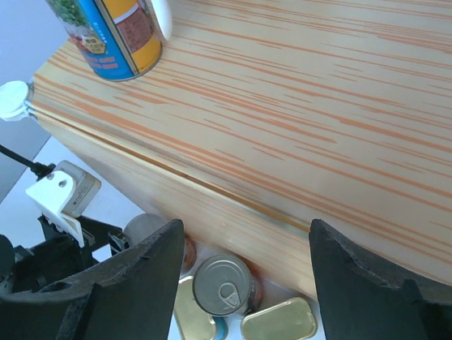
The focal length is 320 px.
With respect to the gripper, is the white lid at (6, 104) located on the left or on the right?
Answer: It's left for the white lid at (6, 104).
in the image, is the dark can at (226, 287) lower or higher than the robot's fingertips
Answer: In the image, the dark can at (226, 287) appears lower than the robot's fingertips.
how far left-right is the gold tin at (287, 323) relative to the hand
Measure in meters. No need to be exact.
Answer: It's 0.05 m right.
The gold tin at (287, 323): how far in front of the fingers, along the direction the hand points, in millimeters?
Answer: Approx. 40 mm.
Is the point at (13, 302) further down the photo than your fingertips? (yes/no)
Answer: Yes.
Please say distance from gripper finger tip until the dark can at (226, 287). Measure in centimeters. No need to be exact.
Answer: Roughly 26 cm.
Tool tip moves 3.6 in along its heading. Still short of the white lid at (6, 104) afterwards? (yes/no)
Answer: Yes.
